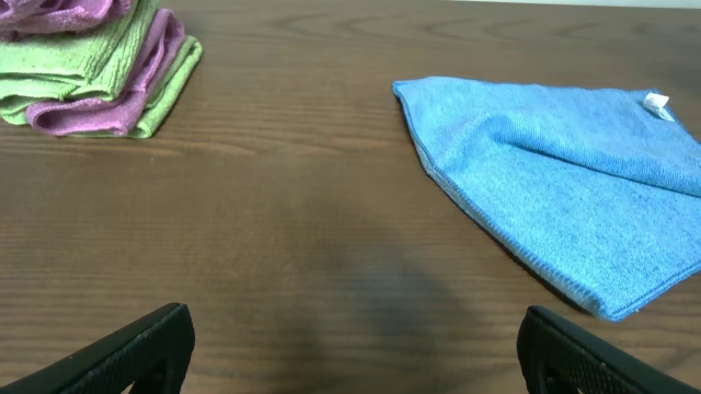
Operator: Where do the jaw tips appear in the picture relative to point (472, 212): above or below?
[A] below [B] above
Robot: A
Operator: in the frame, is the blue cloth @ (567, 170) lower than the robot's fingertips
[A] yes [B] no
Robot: B
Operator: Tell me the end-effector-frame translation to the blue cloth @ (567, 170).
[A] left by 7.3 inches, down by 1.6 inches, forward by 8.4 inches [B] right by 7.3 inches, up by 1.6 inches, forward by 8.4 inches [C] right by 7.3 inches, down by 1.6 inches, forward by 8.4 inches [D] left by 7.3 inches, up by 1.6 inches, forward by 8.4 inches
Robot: C
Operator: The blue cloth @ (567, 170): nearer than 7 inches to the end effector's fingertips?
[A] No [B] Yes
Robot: A
